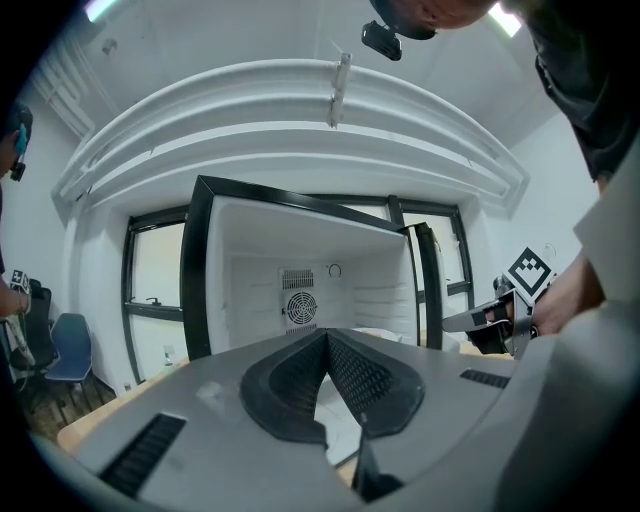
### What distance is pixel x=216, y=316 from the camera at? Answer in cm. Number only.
11.4

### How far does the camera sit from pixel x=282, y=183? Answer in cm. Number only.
97.9

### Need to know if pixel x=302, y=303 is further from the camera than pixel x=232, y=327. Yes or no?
Yes

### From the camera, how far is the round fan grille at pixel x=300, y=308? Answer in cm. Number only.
36.3

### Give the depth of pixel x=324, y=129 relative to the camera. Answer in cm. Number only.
77.2

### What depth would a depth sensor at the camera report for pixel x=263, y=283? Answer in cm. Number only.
33.6

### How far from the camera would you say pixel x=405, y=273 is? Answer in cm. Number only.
32.7

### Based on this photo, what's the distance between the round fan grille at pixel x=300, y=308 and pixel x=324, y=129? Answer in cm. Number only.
100.3

